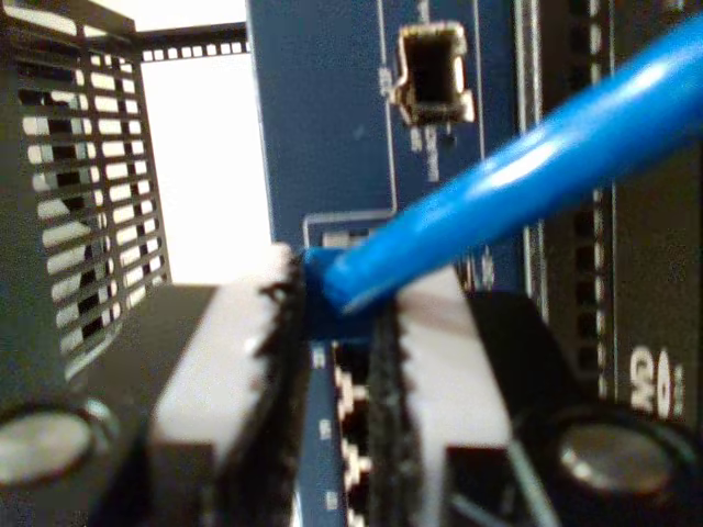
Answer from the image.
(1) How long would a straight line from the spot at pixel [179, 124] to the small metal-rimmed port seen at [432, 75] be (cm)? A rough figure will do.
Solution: Approx. 71 cm.
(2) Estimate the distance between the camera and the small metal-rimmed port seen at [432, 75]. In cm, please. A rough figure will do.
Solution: Approx. 11 cm.
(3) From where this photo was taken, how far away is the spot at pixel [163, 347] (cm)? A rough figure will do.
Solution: Approx. 7 cm.
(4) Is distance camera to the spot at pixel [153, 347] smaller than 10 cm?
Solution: Yes.
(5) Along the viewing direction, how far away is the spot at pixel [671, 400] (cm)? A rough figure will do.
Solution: Approx. 11 cm.
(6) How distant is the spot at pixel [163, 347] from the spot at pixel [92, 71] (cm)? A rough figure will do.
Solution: Approx. 38 cm.
